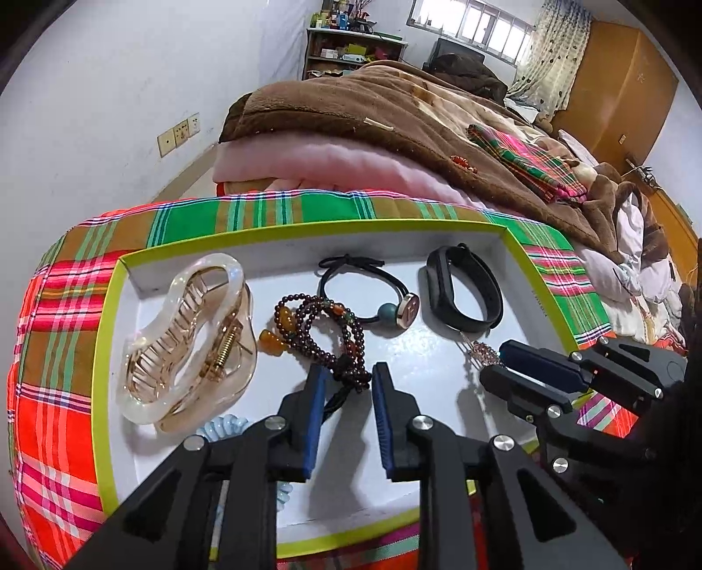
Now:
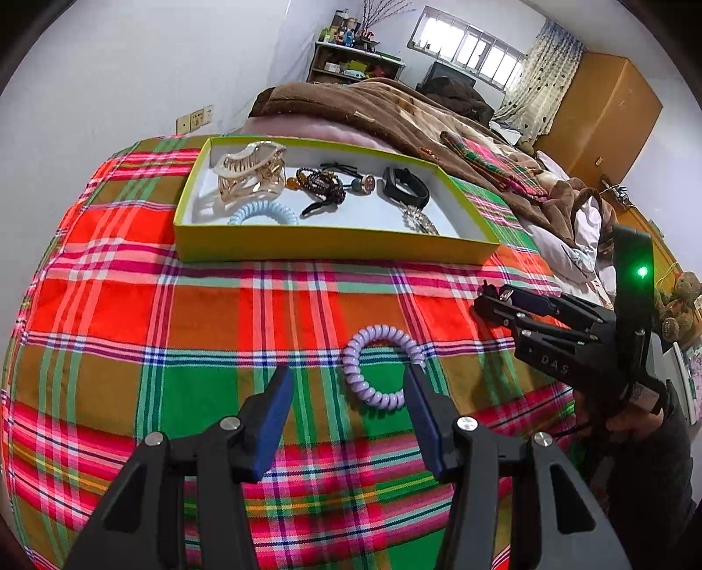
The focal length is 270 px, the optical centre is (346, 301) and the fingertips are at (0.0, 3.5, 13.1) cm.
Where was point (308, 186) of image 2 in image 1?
[300, 344]
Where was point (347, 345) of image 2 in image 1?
out of view
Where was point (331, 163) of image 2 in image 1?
[337, 257]
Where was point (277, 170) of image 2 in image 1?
[234, 340]
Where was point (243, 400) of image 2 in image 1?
out of view
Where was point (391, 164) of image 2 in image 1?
[438, 239]
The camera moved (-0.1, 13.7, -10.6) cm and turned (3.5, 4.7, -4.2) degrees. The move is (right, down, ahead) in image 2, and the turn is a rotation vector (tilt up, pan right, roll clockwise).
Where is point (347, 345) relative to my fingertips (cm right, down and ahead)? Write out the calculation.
Same point in image 1: out of view, so can't triangulate
Estimated depth ≈ 15.3 cm
Right of the camera = (x − centre x) × depth ÷ focal length = (347 − 346) × 15.3 ÷ 270 = 0.1 cm
Down from the camera = (y − centre y) × depth ÷ focal length = (345 − 301) × 15.3 ÷ 270 = 2.5 cm
Offset = (right, down, depth) − fingertips = (0.1, 2.5, 15.3) − (0.0, 3.5, 13.1) = (0.1, -1.0, 2.2) cm
Would the fingertips close on that exact spot? no
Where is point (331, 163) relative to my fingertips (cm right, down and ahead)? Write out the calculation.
Same point in image 1: (337, 257)
Lens distortion: too large to triangulate
Estimated depth ≈ 27.7 cm
Right of the camera ≈ -1.8 cm
Down from the camera ≈ -15.6 cm
Offset = (right, down, depth) − fingertips = (-1.8, -15.6, 27.7) − (0.0, 3.5, 13.1) = (-1.8, -19.1, 14.6) cm
Would the fingertips close on that exact spot? no
